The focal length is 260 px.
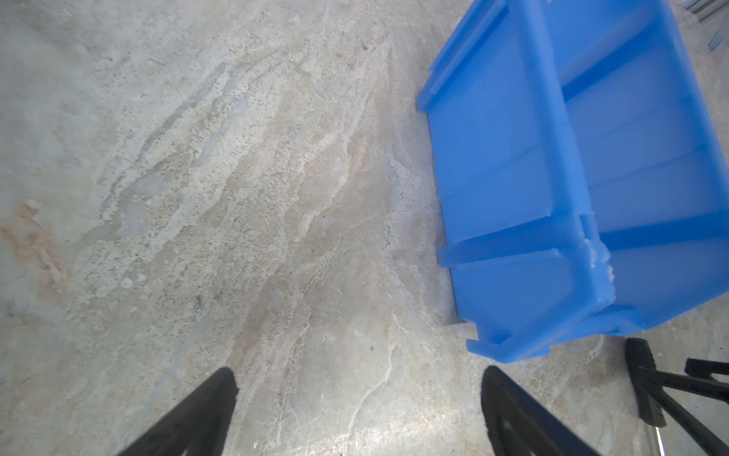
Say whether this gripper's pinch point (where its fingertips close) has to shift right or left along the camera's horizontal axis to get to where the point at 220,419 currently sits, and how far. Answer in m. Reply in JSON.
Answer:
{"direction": "left", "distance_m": 0.044}

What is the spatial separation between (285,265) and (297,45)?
17.0 cm

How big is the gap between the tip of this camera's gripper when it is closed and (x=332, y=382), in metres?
0.091

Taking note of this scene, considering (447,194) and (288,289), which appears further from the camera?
(447,194)

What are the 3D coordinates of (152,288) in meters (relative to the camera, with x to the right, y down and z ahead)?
(-0.124, 0.031, 0.153)

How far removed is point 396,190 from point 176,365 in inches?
7.30

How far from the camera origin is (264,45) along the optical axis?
0.666 ft

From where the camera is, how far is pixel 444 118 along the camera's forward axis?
21.2 centimetres

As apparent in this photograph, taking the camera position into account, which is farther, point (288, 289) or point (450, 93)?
point (450, 93)

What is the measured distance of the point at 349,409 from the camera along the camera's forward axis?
17.3cm

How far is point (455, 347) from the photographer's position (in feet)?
0.668

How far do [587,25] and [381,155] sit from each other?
201 millimetres

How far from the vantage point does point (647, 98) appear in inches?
7.70

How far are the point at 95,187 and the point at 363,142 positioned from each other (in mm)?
178

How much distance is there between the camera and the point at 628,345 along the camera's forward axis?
0.258 m

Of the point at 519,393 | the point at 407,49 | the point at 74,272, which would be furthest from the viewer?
the point at 407,49

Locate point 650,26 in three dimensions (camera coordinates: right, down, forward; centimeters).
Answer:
(21.7, -14.4, 19.0)

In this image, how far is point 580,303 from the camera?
112mm

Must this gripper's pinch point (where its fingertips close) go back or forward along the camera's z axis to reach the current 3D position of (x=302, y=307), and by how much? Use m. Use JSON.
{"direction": "forward", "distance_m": 0.081}

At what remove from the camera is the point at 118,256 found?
0.151 metres

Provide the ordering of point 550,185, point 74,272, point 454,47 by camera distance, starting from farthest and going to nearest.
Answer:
point 454,47 → point 74,272 → point 550,185

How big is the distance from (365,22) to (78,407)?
0.325 meters

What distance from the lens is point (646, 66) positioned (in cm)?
19.5

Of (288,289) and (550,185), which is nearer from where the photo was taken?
(550,185)

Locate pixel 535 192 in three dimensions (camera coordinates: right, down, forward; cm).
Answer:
(9.1, -2.0, 13.2)

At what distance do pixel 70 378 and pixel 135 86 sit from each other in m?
0.167

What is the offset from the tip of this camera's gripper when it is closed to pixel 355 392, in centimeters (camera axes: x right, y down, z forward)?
(-0.2, 5.2, 8.2)
